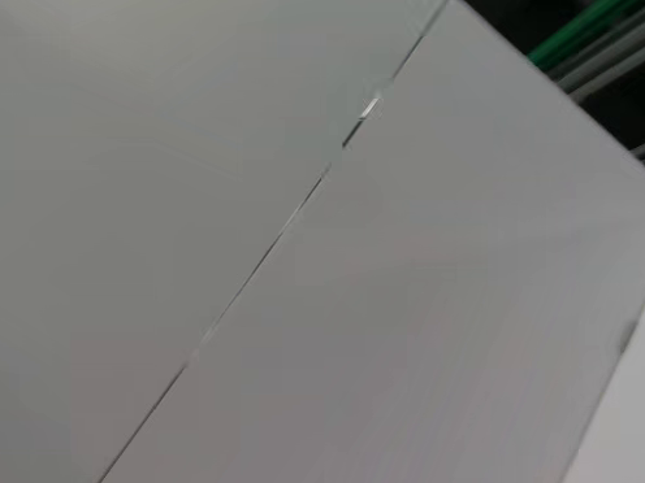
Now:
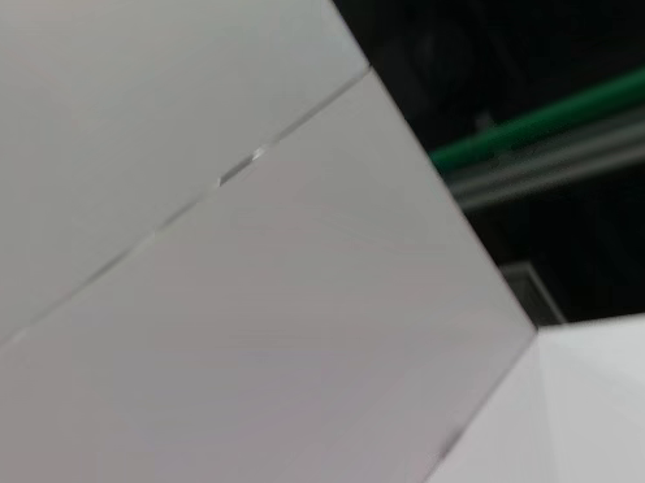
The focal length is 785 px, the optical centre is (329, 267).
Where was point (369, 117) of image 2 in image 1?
[464, 42]
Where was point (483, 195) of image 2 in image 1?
[606, 73]
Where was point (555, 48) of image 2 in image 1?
out of view
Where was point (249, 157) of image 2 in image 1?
[361, 117]
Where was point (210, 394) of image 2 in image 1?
[380, 342]
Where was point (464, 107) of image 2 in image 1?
out of view
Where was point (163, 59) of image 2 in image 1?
[259, 51]
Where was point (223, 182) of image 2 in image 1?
[344, 146]
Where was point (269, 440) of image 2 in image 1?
[445, 371]
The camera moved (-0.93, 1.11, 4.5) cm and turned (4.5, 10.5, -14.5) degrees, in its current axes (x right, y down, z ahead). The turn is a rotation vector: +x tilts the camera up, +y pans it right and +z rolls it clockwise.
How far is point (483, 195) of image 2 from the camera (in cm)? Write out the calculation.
Match in image 1: (606, 73)
Lens distortion: small
Corrected for the turn = (606, 73) rotated by (-4.5, -10.5, 14.5) degrees = (480, 198)
Shift in x = 480 - 483 = -3 px, too small to triangulate
Estimated depth ≈ 293.7 cm
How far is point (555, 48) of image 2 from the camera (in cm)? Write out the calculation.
Match in image 1: out of view, so can't triangulate
Estimated depth ≈ 264.8 cm
